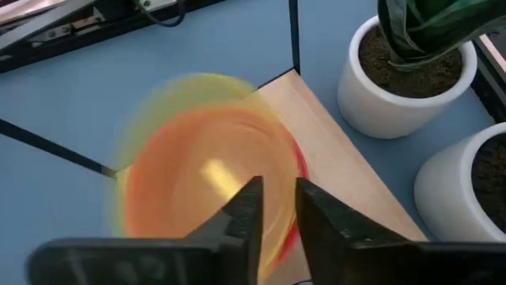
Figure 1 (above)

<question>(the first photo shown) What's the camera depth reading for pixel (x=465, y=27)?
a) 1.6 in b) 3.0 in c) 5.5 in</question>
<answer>c)</answer>
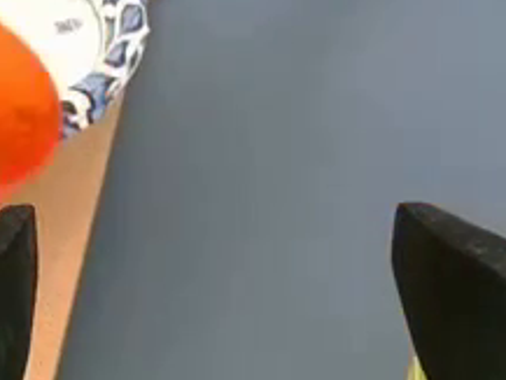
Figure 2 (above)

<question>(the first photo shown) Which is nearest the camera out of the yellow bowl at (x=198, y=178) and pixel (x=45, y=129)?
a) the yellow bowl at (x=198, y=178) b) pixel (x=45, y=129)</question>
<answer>a)</answer>
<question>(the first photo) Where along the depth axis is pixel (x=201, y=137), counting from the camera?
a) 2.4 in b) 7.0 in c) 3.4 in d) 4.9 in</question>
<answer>b)</answer>
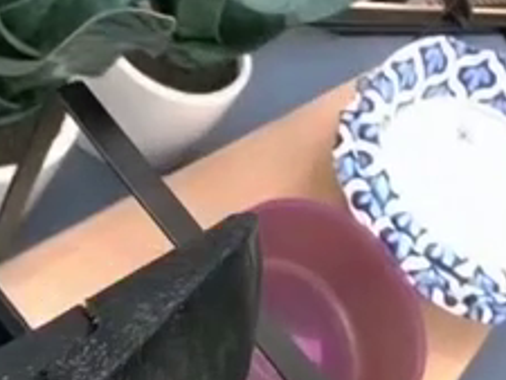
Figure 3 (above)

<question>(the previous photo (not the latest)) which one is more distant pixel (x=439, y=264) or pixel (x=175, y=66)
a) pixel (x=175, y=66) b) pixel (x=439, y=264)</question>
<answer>a)</answer>
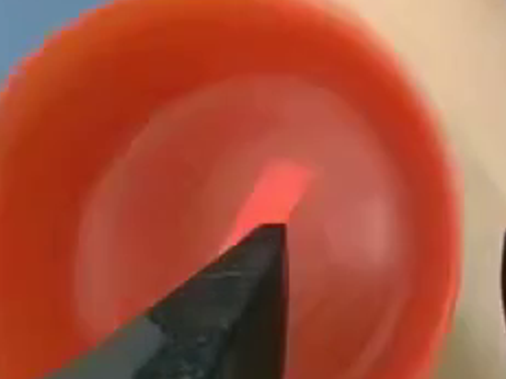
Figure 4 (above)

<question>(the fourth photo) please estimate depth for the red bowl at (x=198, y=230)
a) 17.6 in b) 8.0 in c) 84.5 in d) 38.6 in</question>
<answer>b)</answer>
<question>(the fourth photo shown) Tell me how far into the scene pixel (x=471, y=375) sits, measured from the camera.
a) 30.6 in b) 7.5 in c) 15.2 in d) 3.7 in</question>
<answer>b)</answer>
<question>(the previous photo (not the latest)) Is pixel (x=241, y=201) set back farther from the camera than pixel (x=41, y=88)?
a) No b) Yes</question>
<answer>b)</answer>
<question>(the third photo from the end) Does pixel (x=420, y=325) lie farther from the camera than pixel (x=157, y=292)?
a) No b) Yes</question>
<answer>a)</answer>
